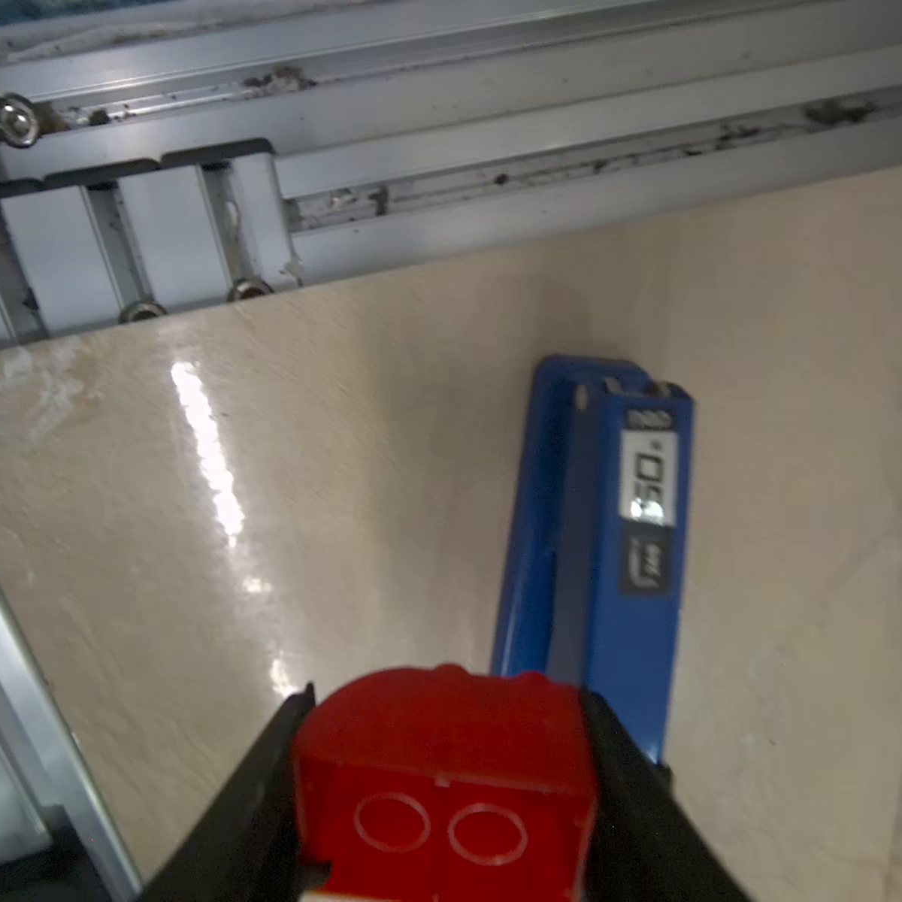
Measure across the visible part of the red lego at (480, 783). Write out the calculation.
True span ≈ 4.2 cm
Edges: (291, 783), (600, 783)
Span in pixels = 600 - 291 = 309 px
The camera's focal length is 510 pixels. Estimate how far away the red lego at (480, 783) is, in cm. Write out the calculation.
Distance from the camera = focal length · true span / span in pixels = 510 · 4.2 / 309 = 6.9 cm
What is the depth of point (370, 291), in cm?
13.0
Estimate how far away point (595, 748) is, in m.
0.07
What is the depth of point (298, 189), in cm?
14.1
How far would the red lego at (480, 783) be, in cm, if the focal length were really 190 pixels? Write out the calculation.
Distance from the camera = focal length · true span / span in pixels = 190 · 4.2 / 309 = 2.6 cm
